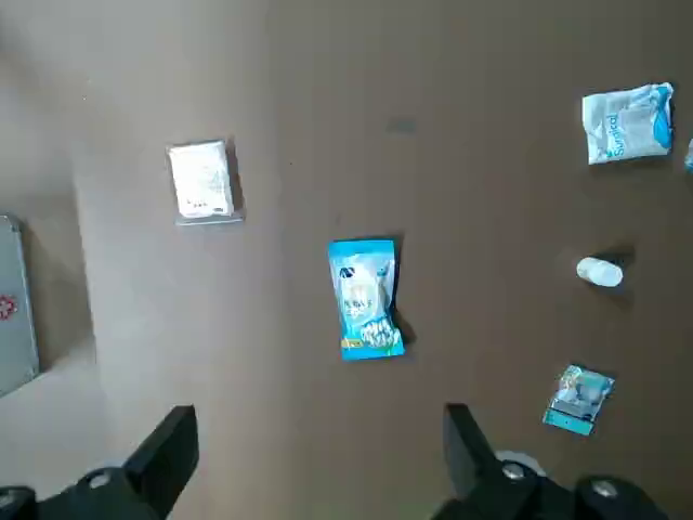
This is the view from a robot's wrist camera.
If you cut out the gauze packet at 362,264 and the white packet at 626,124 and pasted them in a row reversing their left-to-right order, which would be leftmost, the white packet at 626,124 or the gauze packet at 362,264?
the white packet
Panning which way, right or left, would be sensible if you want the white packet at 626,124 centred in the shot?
right
